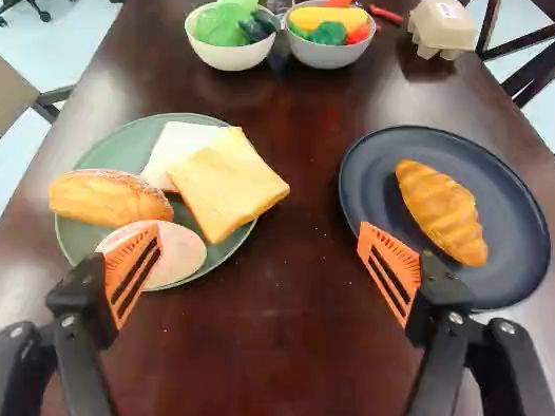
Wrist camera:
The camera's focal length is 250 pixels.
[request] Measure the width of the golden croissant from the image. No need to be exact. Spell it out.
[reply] Seven centimetres.
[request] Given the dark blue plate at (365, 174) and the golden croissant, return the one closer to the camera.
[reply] The golden croissant.
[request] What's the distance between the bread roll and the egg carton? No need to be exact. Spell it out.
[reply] Sixty-two centimetres.
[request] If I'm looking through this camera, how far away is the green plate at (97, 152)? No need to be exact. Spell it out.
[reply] Thirty-five centimetres.
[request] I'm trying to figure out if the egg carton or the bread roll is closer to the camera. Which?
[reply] The bread roll.
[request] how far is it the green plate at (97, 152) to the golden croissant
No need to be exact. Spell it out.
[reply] Forty-five centimetres.
